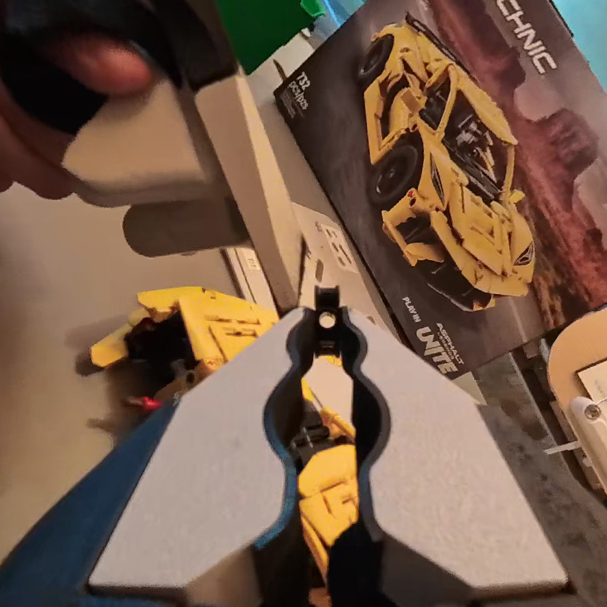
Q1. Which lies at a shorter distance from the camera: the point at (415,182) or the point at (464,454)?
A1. the point at (464,454)

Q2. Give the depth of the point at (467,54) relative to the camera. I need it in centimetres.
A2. roughly 47.6 centimeters

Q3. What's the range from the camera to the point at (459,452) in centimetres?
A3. roughly 8.0 centimeters

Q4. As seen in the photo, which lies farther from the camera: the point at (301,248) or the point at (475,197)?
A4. the point at (475,197)

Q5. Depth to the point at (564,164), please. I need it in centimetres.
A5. roughly 43.5 centimeters

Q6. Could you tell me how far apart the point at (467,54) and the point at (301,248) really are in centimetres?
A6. roughly 41.6 centimeters

